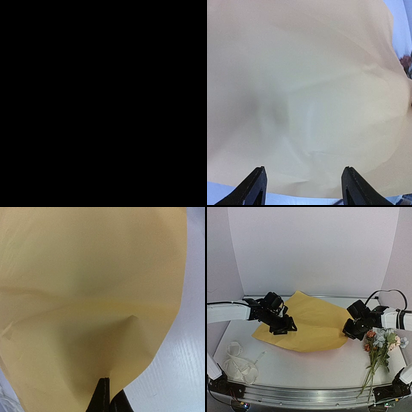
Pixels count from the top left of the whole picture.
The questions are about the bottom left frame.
[request] Depth to the paper at (85, 292), please. Measure in inches.
[reply] 7.8 inches from the camera.
[request] How long would a straight line from the surface at (201, 276) to the surface at (122, 317) be? Measure in inches.
[reply] About 4.3 inches, straight-line.
[request] For the surface at (202, 244) and the surface at (23, 291), which is farther from the camera?
[reply] My answer is the surface at (23, 291).
[request] Of the surface at (80, 309) and the surface at (201, 276), which has the smaller depth?
[reply] The surface at (201, 276), it seems.
[request] When you look at this picture and think about how far things are from the camera, which would you say is nearer, the surface at (56, 270) or the surface at (122, 317)?
[reply] the surface at (122, 317)
[request] What is the distance between the camera and the surface at (85, 331)? Measure in inches.
[reply] Roughly 7.9 inches from the viewpoint.
[request] The paper at (85, 292) is how far from the surface at (202, 244)? Measure in inches.
[reply] The distance is about 6.3 inches.
